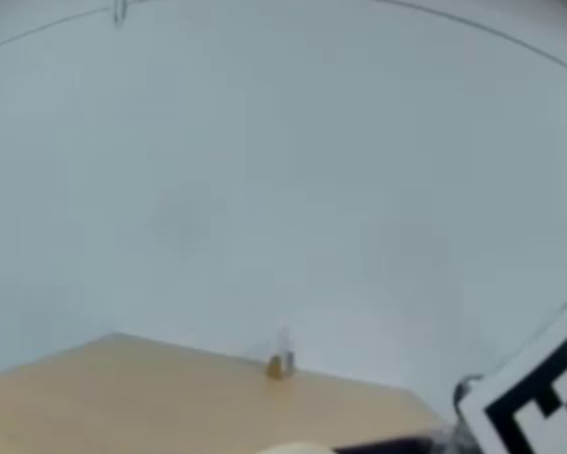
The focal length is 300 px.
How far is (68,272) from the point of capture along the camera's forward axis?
977 millimetres

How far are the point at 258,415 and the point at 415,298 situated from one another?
743mm

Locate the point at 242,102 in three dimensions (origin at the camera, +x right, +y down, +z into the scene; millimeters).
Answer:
(-131, -480, 1181)

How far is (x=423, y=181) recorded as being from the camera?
1176 mm

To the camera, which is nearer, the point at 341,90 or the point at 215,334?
the point at 215,334

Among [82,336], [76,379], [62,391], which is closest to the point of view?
[62,391]

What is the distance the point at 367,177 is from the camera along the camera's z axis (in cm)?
115.7

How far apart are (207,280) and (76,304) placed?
0.55 m

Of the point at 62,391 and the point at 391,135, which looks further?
the point at 391,135

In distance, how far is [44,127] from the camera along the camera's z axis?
1103mm

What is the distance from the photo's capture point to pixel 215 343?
97.4 centimetres

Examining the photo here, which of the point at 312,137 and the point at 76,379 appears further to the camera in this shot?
the point at 312,137

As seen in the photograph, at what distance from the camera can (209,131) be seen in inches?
44.97

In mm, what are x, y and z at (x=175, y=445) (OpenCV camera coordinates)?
(-143, 334, 360)

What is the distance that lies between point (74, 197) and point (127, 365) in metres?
0.80

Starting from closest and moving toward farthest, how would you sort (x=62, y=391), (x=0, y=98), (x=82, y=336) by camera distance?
(x=62, y=391)
(x=82, y=336)
(x=0, y=98)

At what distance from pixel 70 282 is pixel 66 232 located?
21.4cm

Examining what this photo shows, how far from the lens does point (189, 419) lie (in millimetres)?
452

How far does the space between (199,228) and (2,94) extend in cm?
134.4

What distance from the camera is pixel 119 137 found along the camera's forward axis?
111.3 centimetres

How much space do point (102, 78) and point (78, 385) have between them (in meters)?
1.30

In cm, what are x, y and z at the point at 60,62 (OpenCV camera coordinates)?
(-97.0, -89.6, 118.0)

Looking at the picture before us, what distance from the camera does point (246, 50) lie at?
1.24 meters
